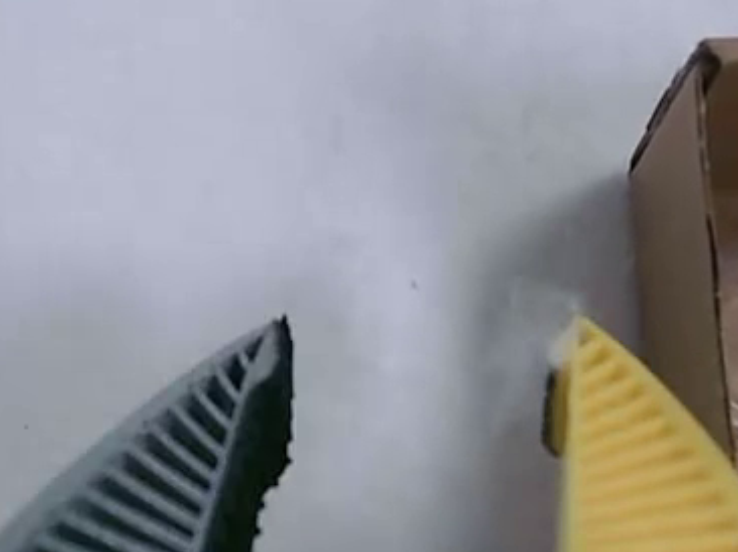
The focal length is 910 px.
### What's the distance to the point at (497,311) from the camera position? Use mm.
191 mm

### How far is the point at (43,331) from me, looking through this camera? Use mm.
190 mm

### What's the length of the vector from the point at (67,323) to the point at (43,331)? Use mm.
5 mm

